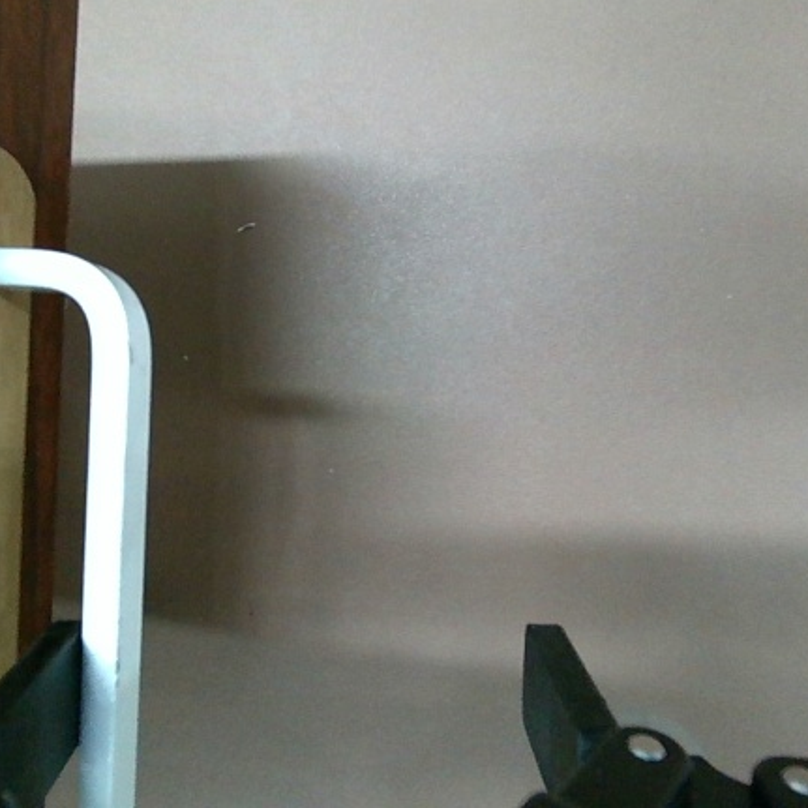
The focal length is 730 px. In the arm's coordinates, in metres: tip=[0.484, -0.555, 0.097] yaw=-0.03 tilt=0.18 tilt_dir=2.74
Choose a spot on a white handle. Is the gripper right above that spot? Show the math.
White handle: pixel (120, 340)
Going straight down, the gripper lands at: (380, 527)
Offset right in the picture ~ -0.026 m
Offset up in the picture ~ 0.068 m
Picture right, in the arm's axes = (cos(yaw), sin(yaw)) = (cos(-0.03), sin(-0.03)) = (1.000, -0.030)
Picture up, in the arm's axes = (-sin(yaw), cos(yaw)) = (0.030, 1.000)
Move = offset right * picture right + offset up * picture up = -0.026 * (1.000, -0.030) + 0.068 * (0.030, 1.000) = (-0.024, 0.069) m
New position = tip + move = (0.484, -0.555) + (-0.024, 0.069) = (0.460, -0.486) m
Distance to move = sqrt((-0.024)**2 + 0.069**2) = 0.073 m
Lined up (within 0.02 m)? 0.073 >= 0.02, so no
